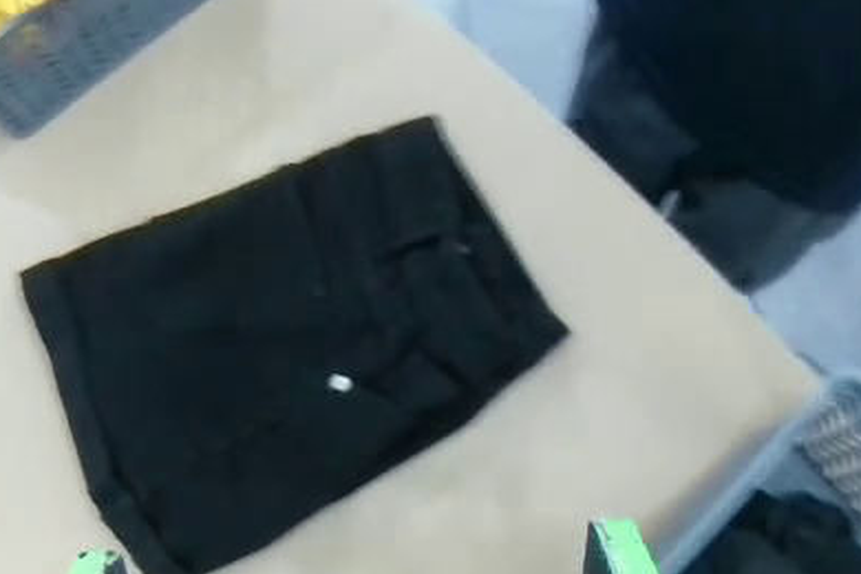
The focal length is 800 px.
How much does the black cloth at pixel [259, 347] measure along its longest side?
32.3 cm
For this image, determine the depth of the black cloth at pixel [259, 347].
51.8 cm
